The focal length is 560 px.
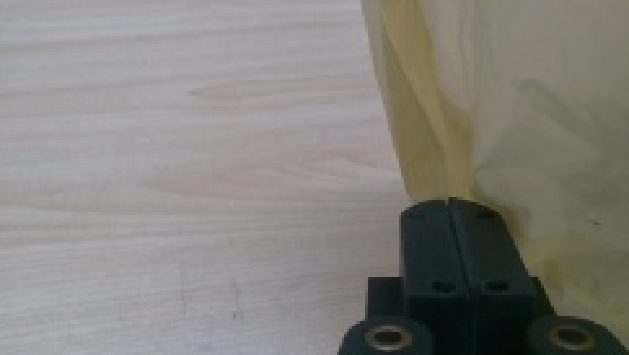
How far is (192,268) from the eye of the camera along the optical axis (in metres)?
0.245

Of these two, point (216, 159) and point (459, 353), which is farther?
point (216, 159)

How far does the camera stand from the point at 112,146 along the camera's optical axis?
283 mm

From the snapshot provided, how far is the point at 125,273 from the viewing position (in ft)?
0.796

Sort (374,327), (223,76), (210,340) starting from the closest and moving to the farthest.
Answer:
(374,327) < (210,340) < (223,76)

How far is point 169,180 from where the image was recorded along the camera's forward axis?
0.273m

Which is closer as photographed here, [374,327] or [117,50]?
[374,327]

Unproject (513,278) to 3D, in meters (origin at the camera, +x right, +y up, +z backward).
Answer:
(0.030, -0.015, -0.082)

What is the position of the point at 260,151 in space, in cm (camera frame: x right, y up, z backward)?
(-2.6, 1.2, -28.5)

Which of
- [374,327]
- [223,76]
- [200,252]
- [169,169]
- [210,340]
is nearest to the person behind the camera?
[374,327]

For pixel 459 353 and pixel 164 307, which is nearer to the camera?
pixel 459 353

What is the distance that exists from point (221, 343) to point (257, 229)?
5.5 centimetres

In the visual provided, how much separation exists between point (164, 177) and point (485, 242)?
20.4 centimetres

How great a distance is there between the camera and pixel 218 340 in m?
0.226

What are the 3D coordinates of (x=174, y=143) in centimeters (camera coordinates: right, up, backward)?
(-6.7, 1.6, -28.6)

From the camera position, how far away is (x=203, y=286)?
0.788 ft

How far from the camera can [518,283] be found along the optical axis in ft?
0.264

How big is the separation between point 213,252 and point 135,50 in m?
0.135

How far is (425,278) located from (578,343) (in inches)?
0.95

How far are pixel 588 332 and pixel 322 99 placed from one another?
0.813ft

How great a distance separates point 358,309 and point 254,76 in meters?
0.145

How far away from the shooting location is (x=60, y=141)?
0.284m

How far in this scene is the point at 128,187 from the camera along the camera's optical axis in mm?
269
